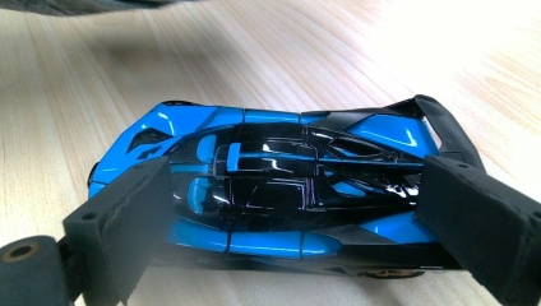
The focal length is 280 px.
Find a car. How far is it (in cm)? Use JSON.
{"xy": [295, 182], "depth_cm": 9.3}
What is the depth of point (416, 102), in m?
0.110
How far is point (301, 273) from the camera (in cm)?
11.1
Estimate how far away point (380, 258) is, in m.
0.087
